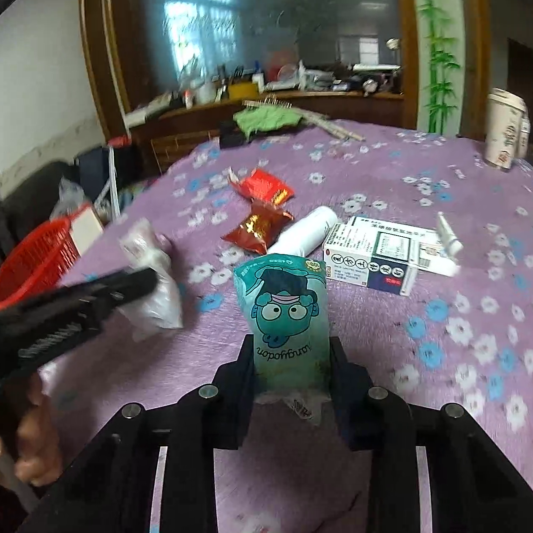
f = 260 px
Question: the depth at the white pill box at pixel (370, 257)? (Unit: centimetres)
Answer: Its depth is about 18.9 cm.

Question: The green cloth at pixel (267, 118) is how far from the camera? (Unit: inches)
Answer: That's 20.4 in.

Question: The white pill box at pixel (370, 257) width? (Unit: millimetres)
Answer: Best guess: 51 mm.

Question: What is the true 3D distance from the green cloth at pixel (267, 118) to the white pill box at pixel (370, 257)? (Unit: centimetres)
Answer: I get 49.3 cm.

